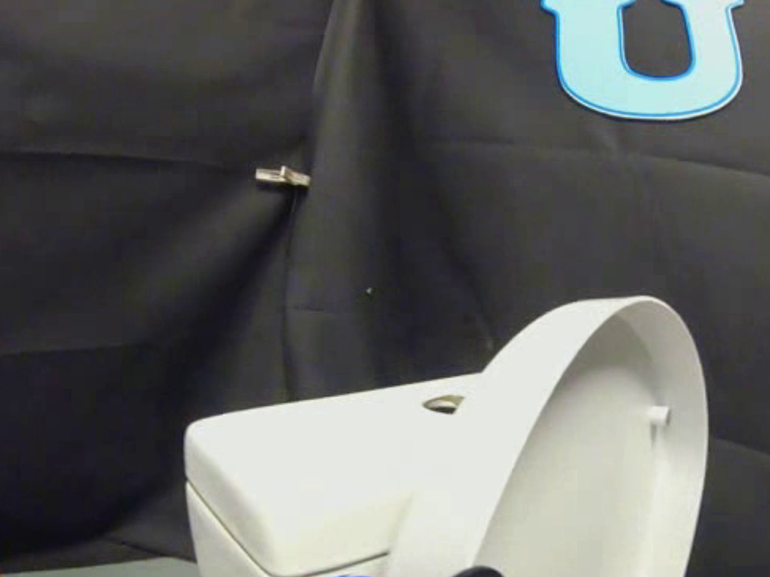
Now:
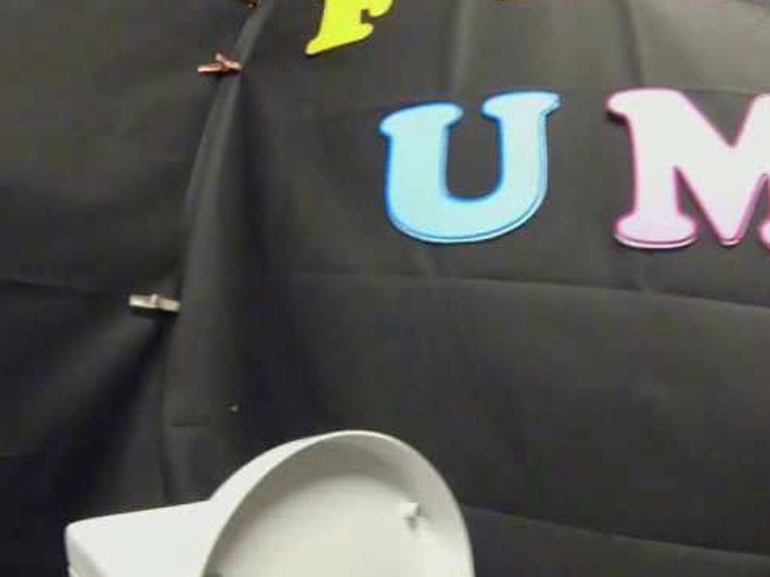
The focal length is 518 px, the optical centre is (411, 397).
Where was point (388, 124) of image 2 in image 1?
[551, 0]
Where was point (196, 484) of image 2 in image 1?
[323, 375]
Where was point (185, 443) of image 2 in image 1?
[312, 329]
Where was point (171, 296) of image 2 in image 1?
[301, 170]
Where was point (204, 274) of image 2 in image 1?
[339, 146]
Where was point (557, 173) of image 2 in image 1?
[752, 64]
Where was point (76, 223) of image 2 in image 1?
[192, 95]
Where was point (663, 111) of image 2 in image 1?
out of view
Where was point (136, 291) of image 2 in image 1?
[262, 164]
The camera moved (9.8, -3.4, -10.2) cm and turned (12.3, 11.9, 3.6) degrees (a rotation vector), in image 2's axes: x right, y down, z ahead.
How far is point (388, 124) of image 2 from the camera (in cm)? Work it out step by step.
Match in image 1: (551, 0)
Lens distortion: too large to triangulate
Depth ≈ 92.0 cm
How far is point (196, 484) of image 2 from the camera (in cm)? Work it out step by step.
Match in image 1: (323, 375)
Lens distortion: too large to triangulate
Depth ≈ 111.6 cm
